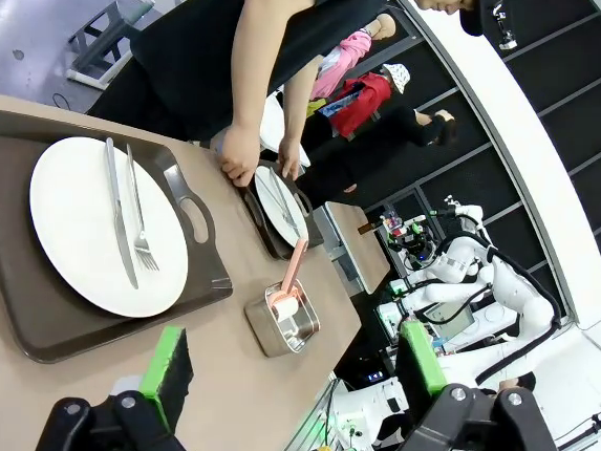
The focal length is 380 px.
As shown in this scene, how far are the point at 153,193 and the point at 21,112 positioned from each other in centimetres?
23.3

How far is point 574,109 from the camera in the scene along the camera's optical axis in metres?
3.150

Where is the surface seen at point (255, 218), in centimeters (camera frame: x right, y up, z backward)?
(-10.5, 1.6, -88.7)

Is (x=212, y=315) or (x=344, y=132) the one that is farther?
(x=344, y=132)

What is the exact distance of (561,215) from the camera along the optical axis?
130.19 inches

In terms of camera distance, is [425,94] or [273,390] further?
[425,94]

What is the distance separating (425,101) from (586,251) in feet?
7.901

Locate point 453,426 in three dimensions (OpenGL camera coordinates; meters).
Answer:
(0.040, -0.051, -0.083)

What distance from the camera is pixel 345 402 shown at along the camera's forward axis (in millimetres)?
1064

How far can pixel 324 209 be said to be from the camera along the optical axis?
2.152 meters

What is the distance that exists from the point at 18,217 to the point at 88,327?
14.1 centimetres

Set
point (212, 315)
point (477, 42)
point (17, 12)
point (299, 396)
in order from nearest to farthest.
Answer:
point (212, 315) < point (299, 396) < point (17, 12) < point (477, 42)

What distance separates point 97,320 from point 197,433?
0.615 feet

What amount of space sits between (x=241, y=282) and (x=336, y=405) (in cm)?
60.9

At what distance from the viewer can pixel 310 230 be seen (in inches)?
47.68

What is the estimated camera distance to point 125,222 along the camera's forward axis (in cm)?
46.6

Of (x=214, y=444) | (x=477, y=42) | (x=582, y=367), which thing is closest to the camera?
(x=214, y=444)

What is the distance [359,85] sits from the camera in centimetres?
293.1

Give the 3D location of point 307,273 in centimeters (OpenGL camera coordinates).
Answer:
(2.0, -12.9, -102.6)

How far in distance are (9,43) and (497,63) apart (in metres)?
4.165

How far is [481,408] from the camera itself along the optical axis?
0.311ft

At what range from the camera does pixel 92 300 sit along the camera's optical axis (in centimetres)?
35.4

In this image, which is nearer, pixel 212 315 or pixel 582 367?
pixel 212 315
